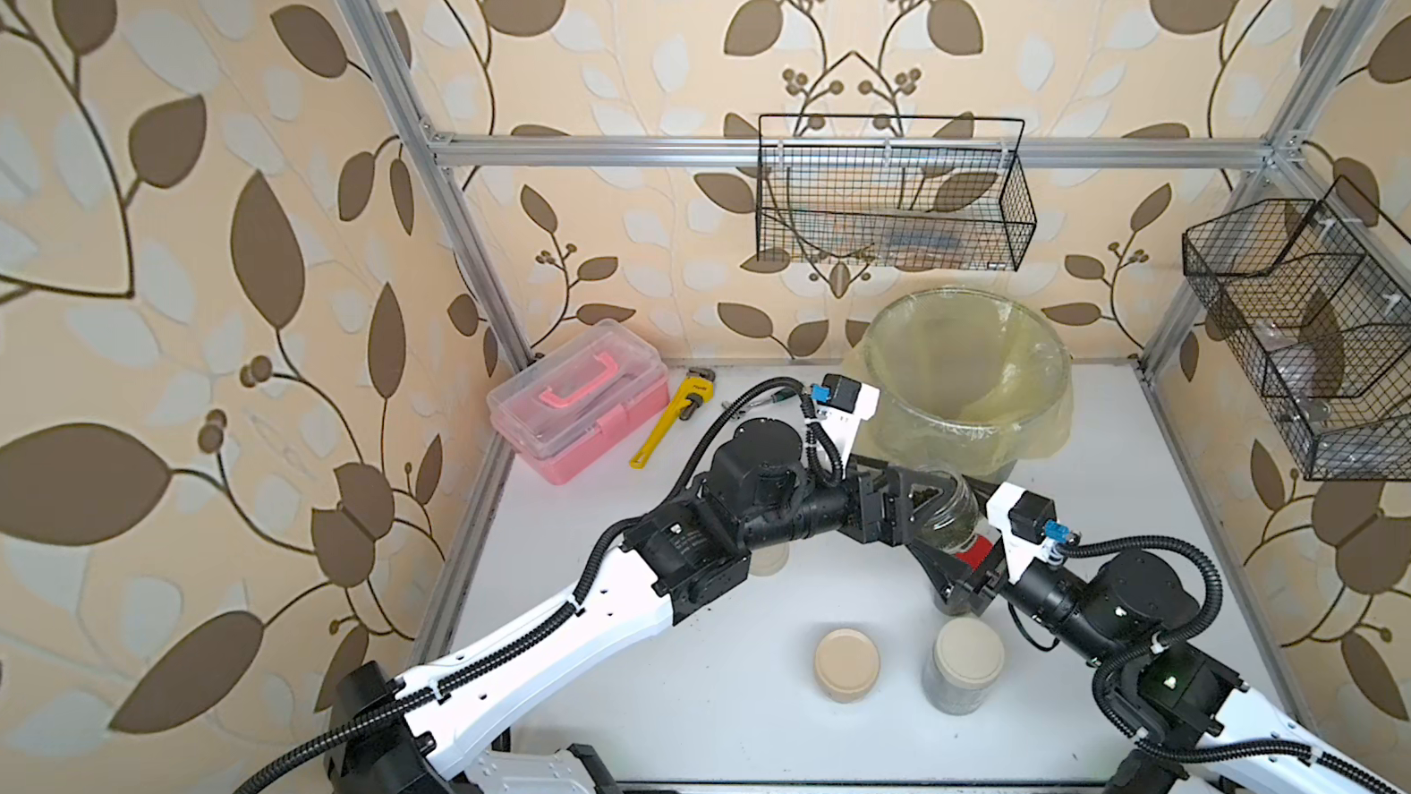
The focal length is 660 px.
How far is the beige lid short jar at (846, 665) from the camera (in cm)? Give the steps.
Physical size ≈ 8.5 cm
Edges: (812, 665), (881, 665)
Size in pixels = 881 − 812 = 69 px
Distance from the camera = focal length × physical size / size in pixels = 660 × 8.5 / 69 = 81.3 cm
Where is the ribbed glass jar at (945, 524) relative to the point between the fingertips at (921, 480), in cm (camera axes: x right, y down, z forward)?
1.4, 3.7, -4.4
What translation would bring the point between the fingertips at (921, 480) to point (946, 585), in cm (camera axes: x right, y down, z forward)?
1.8, 9.8, -3.1
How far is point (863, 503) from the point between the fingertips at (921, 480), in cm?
10.9
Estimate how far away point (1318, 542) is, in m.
0.883
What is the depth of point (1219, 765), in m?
0.514
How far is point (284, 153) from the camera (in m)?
0.701
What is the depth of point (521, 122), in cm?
92.9
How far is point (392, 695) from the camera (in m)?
0.418
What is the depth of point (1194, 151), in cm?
92.6
